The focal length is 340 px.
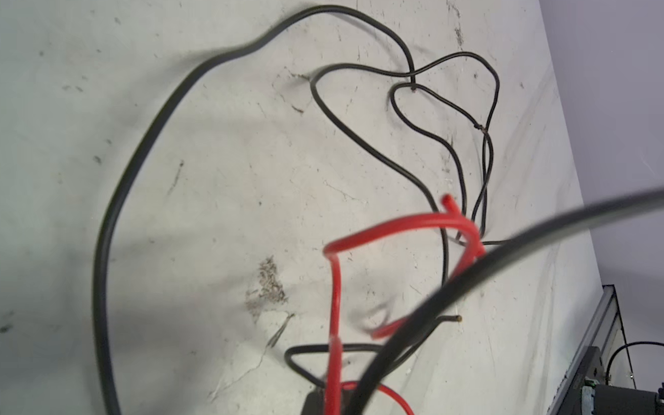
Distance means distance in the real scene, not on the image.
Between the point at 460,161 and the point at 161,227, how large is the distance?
0.224 m

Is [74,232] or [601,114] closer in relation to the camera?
[74,232]

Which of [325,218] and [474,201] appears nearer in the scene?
[325,218]

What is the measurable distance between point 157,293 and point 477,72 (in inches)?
12.73

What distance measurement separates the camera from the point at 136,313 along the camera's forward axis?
0.103 meters

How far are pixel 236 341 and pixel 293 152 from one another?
78mm

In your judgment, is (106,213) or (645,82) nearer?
(106,213)

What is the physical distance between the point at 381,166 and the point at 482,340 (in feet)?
0.481

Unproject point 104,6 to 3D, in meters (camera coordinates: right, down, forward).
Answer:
(-0.073, -0.061, 0.112)

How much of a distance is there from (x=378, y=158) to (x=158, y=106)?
0.116 m

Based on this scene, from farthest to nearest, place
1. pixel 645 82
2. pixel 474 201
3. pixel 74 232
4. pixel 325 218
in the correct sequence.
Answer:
1. pixel 645 82
2. pixel 474 201
3. pixel 325 218
4. pixel 74 232

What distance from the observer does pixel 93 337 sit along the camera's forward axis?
0.095 metres

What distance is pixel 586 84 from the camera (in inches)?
22.50

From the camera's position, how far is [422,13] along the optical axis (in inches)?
10.40

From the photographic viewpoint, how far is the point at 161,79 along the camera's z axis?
0.395 feet

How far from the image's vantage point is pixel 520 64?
423 mm

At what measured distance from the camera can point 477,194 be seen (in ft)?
0.920

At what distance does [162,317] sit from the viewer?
107 millimetres

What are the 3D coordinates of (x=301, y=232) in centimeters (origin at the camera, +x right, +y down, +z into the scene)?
(-1.4, 1.1, 15.0)

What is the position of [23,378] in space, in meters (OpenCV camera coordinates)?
(-0.077, 0.040, 0.084)

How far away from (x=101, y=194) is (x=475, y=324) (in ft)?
0.771

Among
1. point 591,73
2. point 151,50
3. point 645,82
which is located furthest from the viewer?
point 591,73

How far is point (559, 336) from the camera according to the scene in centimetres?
36.1
